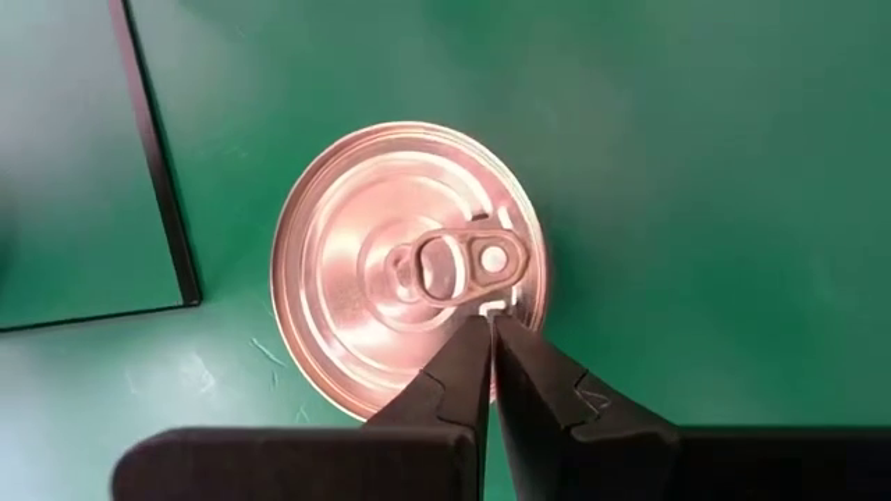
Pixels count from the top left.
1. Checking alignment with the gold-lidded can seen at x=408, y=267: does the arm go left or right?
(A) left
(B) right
(A)
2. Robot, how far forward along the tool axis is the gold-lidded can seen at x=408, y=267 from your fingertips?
1.6cm
